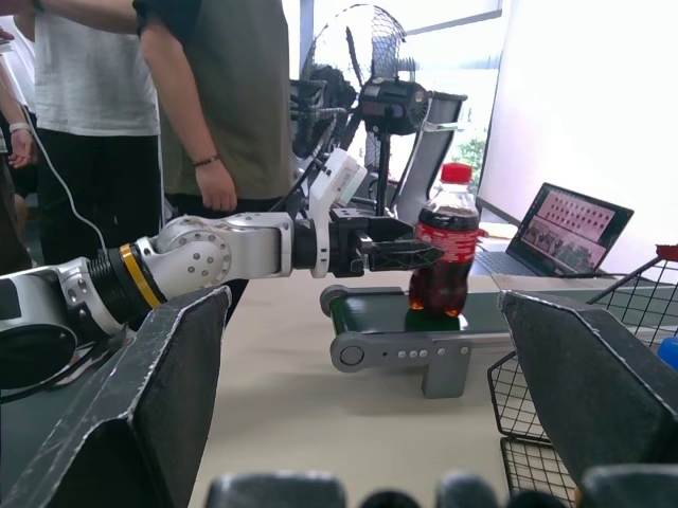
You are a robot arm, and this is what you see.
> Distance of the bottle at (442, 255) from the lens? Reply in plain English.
The camera sees the bottle at (442, 255) at a depth of 39.7cm.
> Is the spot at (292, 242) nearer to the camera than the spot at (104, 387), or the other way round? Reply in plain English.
The spot at (104, 387) and the spot at (292, 242) differ in depth, and the closer of them is the spot at (104, 387).
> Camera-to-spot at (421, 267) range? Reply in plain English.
Seen from the camera, the spot at (421, 267) lies at a depth of 39.9cm.
